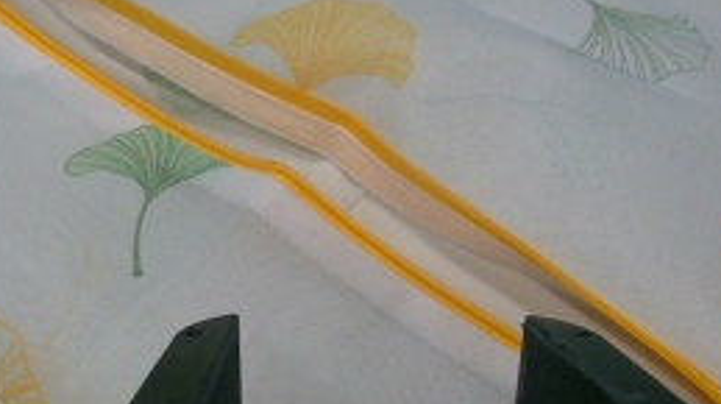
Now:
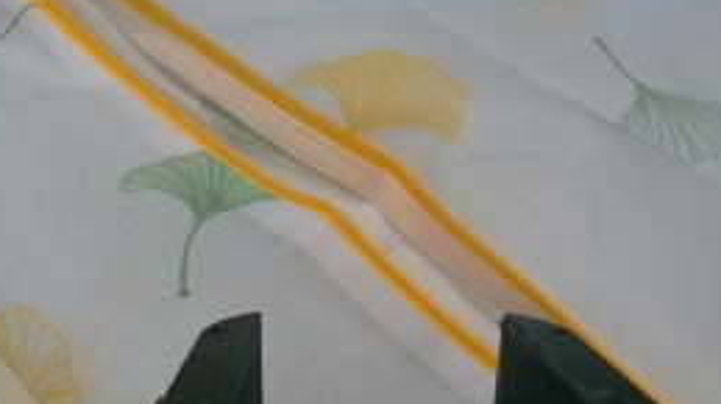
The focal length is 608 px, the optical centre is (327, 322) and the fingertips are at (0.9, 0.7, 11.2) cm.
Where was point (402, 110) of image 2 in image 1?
[349, 58]
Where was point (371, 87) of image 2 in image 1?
[315, 38]
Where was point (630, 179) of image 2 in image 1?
[594, 105]
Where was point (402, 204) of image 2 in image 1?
[359, 157]
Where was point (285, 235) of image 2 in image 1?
[239, 202]
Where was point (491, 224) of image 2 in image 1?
[452, 167]
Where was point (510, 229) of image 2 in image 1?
[473, 171]
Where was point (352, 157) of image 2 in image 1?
[303, 114]
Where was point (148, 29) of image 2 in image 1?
[79, 3]
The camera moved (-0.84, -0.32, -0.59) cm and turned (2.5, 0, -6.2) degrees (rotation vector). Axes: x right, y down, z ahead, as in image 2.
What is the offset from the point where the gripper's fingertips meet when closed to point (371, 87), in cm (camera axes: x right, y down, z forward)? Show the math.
Match in image 1: (315, 38)
Lens distortion: small
Corrected for the turn = (315, 38) rotated by (-2.5, 0, 6.2) degrees = (344, 70)
Disparity in x = 344 - 371 = -27 px
Pixels from centre = 344 - 327 = 17 px
Depth = (focal length * move right - pixels from centre * move ahead) / disparity = (608 * (-0.84) - 17 * (-0.59)) / (-27) = (-510.72 - (-10.03)) / (-27) = -500.69 / (-27) = 18.5 cm
Right of the camera = (x - centre x) * depth / focal length = (371 - 327) * 18.5 / 608 = 1.3 cm
Down from the camera = (y - centre y) * depth / focal length = (87 - 322) * 18.5 / 608 = -7.2 cm
From the fingertips = (right, down, depth) - fingertips = (1.3, -7.2, 18.5) - (0.9, 0.7, 11.2) = (0.4, -7.9, 7.3) cm
Between the fingers? no
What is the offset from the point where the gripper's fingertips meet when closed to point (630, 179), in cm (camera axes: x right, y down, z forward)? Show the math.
Match in image 1: (594, 105)
Lens distortion: small
Corrected for the turn = (594, 105) rotated by (-2.5, 0, 6.2) degrees = (611, 164)
Disparity in x = 611 - 630 = -19 px
Pixels from centre = 611 - 327 = 284 px
Depth = (focal length * move right - pixels from centre * move ahead) / disparity = (608 * (-0.84) - 284 * (-0.59)) / (-19) = (-510.72 - (-167.56)) / (-19) = -343.16 / (-19) = 18.1 cm
Right of the camera = (x - centre x) * depth / focal length = (630 - 327) * 18.1 / 608 = 9.0 cm
Down from the camera = (y - centre y) * depth / focal length = (179 - 322) * 18.1 / 608 = -4.3 cm
From the fingertips = (right, down, depth) - fingertips = (9.0, -4.3, 18.1) - (0.9, 0.7, 11.2) = (8.1, -5.0, 6.9) cm
Between the fingers? no
